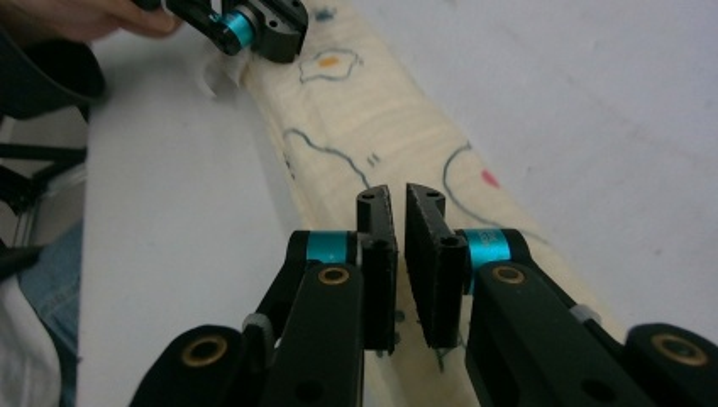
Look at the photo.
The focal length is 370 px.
What's the depth to pixel (26, 175) in mm? Tell me briefly. About 1329 millimeters from the camera.
the camera and pixel (681, 24) more than 240 millimeters apart? (yes/no) no
How much distance lies between pixel (95, 138) and pixel (681, 24), point to point in mm? Tell me briefly. Roughly 346 millimeters.
So how far is pixel (319, 241) from pixel (26, 175) in mm? Tell me briefly. Roughly 1735 millimeters.
What depth would a depth sensor at the camera report for pixel (319, 241) in mm? Tell me briefly. Pixel (319, 241) sits about 81 millimeters away.
Depth estimate for pixel (95, 138), please. Give it in mm. Tell me briefly. Depth: 262 millimeters.
Pixel (121, 324) — depth in mm? Tell me briefly. I'd estimate 174 millimeters.
So how far away from us is pixel (424, 155) in this picture in mm? Tell me briefly. Estimated at 128 millimeters.
